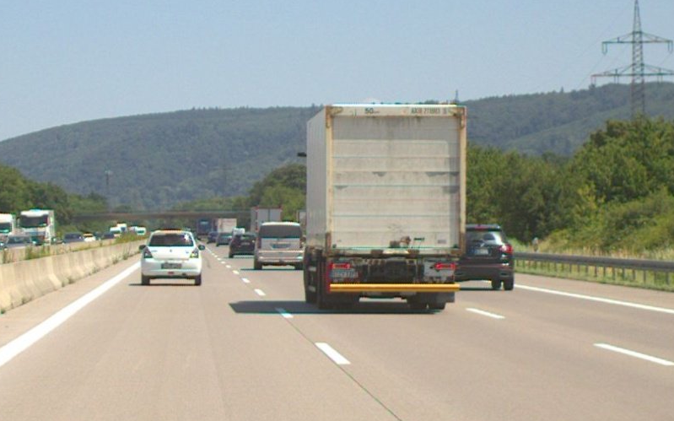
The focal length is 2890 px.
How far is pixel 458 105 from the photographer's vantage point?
51758 mm

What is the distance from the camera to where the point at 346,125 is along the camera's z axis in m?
54.7

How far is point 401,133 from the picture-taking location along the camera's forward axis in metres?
51.7

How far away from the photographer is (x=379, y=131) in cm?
5172

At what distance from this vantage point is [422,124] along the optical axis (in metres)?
51.7

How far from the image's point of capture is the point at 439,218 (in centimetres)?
5177

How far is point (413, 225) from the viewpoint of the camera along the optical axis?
5176 cm

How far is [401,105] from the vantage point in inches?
2037
